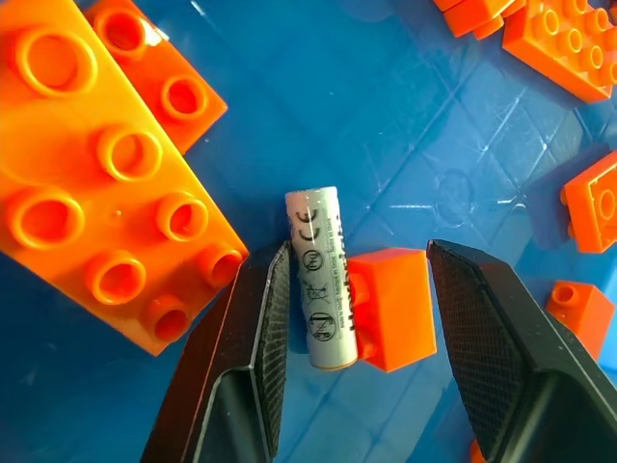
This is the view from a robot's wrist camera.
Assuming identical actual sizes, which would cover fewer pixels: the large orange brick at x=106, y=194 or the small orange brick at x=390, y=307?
The small orange brick.
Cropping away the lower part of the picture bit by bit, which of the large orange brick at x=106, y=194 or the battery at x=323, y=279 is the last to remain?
The large orange brick.
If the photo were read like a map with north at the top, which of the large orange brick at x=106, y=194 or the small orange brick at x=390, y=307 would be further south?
The small orange brick.
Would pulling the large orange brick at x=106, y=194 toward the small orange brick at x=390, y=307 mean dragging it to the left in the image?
No.
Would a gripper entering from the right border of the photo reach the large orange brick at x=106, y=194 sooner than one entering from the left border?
No.
